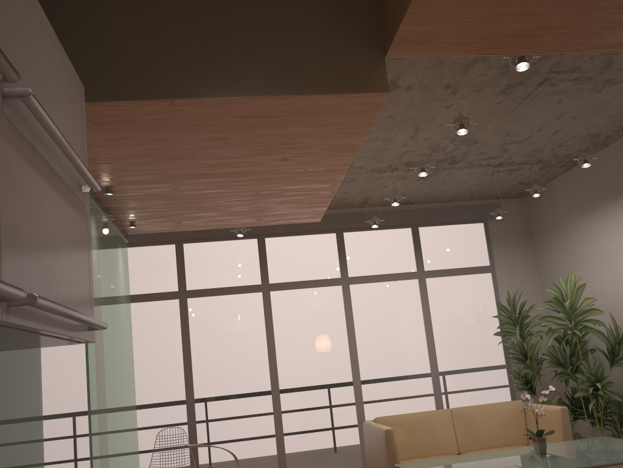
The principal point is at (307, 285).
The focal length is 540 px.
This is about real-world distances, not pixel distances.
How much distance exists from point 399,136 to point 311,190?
5.17 ft

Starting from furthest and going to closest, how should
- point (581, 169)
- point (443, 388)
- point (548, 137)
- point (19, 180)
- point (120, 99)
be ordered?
point (443, 388)
point (581, 169)
point (548, 137)
point (120, 99)
point (19, 180)

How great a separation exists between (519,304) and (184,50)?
596cm

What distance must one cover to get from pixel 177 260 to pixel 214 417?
77.2 inches

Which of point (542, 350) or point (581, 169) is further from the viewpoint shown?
point (542, 350)

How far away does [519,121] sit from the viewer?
16.0 feet

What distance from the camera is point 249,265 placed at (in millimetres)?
6748

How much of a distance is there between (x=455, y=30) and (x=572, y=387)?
512cm

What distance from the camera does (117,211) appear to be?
3.76 metres

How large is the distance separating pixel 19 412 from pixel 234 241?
16.5ft

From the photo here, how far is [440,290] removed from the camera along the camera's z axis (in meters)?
7.02

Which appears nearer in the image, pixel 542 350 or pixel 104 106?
pixel 104 106

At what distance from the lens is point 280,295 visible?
22.1ft

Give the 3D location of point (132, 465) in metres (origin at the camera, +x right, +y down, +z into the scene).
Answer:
(-1.25, 1.27, 3.82)

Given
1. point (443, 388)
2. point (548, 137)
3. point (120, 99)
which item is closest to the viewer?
point (120, 99)

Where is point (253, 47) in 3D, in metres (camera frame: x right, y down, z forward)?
(-0.25, -1.08, 2.44)

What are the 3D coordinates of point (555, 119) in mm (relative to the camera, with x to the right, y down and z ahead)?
(2271, -1521, 4912)

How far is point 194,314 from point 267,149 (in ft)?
12.8

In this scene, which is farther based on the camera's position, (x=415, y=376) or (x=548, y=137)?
(x=415, y=376)

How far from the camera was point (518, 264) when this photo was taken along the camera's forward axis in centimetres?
723

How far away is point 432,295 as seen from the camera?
22.9ft

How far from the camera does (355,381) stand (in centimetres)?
668

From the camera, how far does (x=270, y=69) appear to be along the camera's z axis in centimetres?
243
